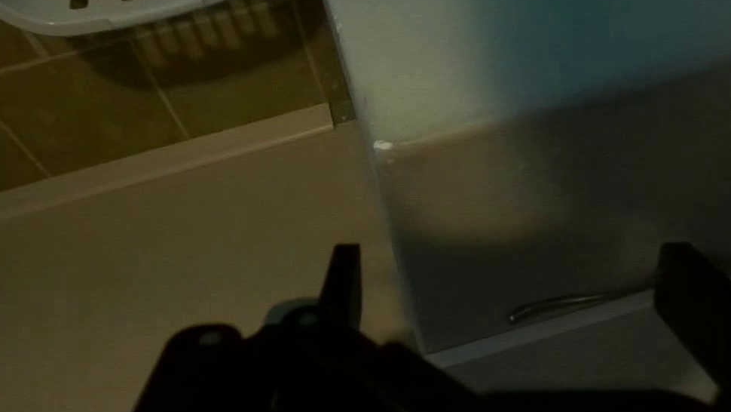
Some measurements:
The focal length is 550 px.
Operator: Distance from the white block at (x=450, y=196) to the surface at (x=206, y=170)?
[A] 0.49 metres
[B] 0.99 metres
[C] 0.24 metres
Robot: [B]
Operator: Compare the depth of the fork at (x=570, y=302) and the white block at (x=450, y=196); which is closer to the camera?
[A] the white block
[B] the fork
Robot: [A]
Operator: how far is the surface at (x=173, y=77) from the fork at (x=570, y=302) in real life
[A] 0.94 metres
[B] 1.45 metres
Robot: [A]
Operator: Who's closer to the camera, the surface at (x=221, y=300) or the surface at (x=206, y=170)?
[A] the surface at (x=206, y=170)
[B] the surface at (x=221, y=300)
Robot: [B]
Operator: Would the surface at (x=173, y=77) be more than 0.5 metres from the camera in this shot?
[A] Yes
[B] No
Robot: [A]
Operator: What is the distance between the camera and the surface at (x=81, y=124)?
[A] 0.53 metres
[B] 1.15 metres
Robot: [B]
